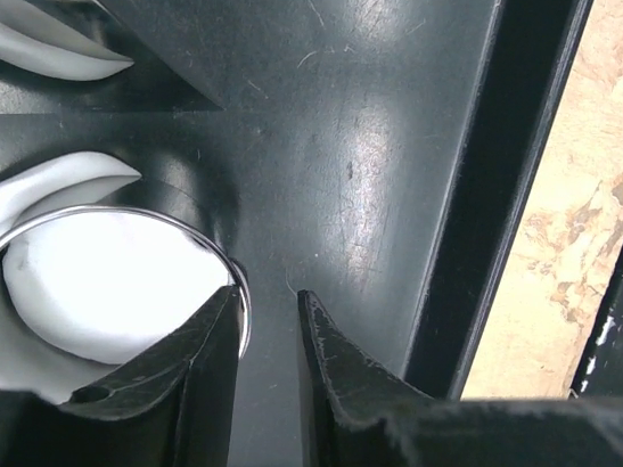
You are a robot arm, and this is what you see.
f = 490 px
The side of the image the black tray at (373, 56) must move toward to reach the round white dumpling wrapper at (111, 275) is the left.
the on-screen vertical direction for getting the black tray at (373, 56) to the round white dumpling wrapper at (111, 275) is down
